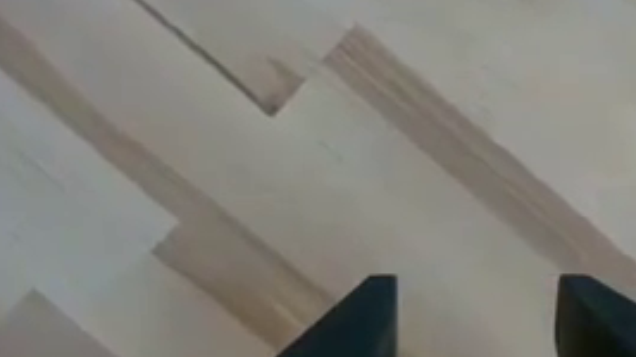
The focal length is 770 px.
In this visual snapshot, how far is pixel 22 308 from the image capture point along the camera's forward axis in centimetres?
25.0

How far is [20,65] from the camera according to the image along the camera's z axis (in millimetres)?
259

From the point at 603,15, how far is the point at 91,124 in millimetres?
178

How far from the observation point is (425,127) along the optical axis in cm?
26.1

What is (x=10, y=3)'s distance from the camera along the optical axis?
261mm

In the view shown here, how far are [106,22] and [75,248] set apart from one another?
0.239ft

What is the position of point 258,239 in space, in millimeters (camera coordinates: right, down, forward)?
(-18, 19, 255)

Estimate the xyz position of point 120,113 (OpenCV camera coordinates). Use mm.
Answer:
(-62, -21, 258)

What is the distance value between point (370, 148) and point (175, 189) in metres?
0.06

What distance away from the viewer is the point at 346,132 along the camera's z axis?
0.853 ft

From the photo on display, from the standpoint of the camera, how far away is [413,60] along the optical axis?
0.26m

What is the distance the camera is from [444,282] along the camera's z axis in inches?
10.05

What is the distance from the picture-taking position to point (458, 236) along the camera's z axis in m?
0.26

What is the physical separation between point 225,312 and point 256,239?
2.5 centimetres

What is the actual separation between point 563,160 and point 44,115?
0.17 m

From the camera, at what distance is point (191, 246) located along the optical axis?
25.4 cm

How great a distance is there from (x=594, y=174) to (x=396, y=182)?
0.07m

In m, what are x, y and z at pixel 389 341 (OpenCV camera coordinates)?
(0.008, 0.018, 0.088)
